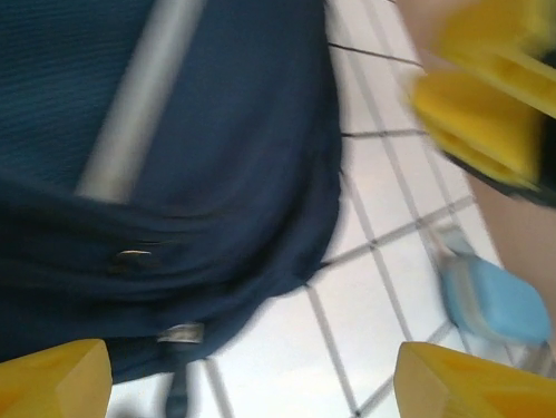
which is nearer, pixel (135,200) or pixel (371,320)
Pixel (135,200).
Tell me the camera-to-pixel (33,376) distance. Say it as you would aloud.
Seven centimetres.
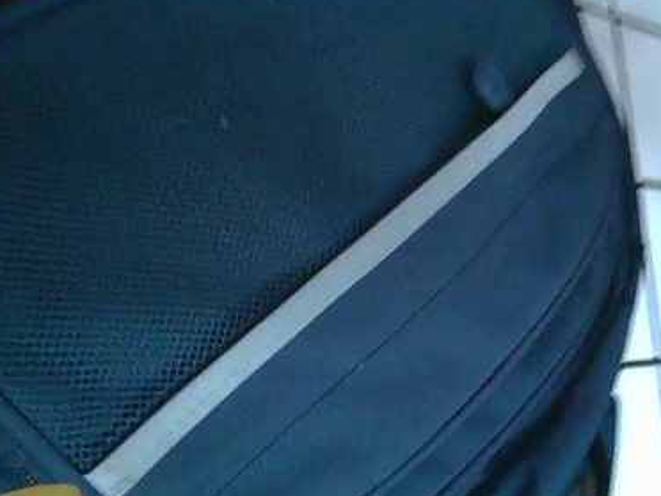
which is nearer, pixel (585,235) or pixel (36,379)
Pixel (36,379).
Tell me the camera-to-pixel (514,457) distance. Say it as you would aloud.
Twenty-four centimetres.
